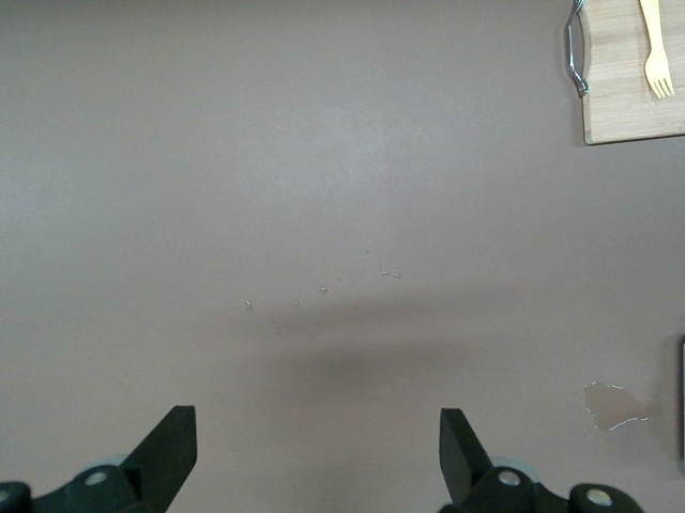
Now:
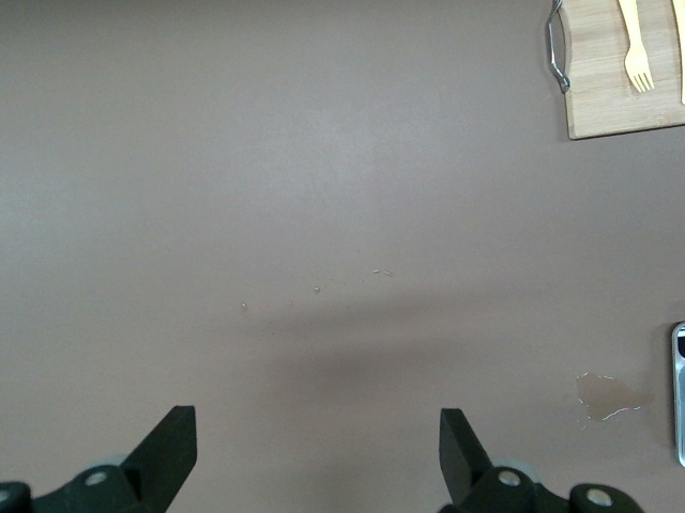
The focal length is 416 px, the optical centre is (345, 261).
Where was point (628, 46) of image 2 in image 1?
[649, 51]
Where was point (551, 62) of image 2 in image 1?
[570, 65]
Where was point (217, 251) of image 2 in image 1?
[223, 248]
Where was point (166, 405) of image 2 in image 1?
[166, 405]
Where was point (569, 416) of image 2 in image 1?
[576, 425]
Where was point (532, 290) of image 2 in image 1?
[542, 296]
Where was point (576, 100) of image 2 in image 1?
[593, 105]
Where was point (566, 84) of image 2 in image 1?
[584, 88]
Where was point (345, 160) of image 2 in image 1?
[356, 159]
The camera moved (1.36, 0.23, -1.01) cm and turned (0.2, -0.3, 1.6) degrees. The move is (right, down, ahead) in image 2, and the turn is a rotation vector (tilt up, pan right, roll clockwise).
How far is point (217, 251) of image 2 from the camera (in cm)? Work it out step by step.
Match in image 1: (223, 248)
Lens distortion: small
Corrected for the turn = (223, 248) rotated by (-0.2, 0.3, -1.6) degrees = (225, 253)
Shift in x = 225 - 217 = 8 px, too small to triangulate
Depth by eye ~ 55.9 cm
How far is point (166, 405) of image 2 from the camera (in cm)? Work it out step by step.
Match in image 1: (166, 405)
Lens distortion: small
Corrected for the turn = (166, 405) rotated by (-0.2, 0.3, -1.6) degrees = (172, 411)
Shift in x = 172 - 166 = 6 px, too small to triangulate
Depth by eye ~ 59.0 cm
